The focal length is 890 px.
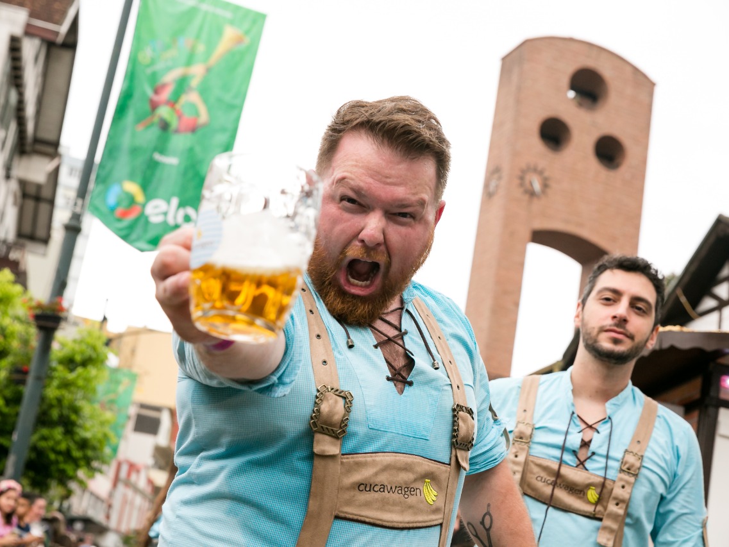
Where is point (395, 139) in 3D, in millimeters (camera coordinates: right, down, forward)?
(75, -328, 2181)

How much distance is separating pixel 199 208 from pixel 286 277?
182 mm

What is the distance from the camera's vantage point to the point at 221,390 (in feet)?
5.87

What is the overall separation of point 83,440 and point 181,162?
1328 centimetres

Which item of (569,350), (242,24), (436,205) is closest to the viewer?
(436,205)

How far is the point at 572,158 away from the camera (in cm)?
2278

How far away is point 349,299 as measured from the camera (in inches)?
85.6

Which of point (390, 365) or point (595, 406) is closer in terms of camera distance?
point (390, 365)

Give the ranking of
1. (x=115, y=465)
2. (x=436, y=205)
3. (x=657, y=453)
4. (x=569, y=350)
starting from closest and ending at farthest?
1. (x=436, y=205)
2. (x=657, y=453)
3. (x=569, y=350)
4. (x=115, y=465)

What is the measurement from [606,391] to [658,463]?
1.51ft

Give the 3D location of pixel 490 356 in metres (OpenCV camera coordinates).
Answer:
(2.85, 1.87, 20.15)

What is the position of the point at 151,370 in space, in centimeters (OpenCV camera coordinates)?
(-1204, 551, 5011)

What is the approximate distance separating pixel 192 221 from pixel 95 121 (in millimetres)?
1695

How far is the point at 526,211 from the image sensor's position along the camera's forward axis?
21.7 meters

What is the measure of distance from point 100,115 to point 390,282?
28.3ft

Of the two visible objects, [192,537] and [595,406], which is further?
[595,406]

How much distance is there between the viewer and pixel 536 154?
2208cm

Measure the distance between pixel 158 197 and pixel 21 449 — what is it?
3.02 m

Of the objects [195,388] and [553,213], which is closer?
[195,388]

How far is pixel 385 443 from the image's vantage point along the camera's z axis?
196 centimetres

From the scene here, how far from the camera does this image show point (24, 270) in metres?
33.3

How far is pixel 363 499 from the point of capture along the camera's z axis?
1.90 m

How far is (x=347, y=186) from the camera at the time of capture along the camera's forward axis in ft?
6.93
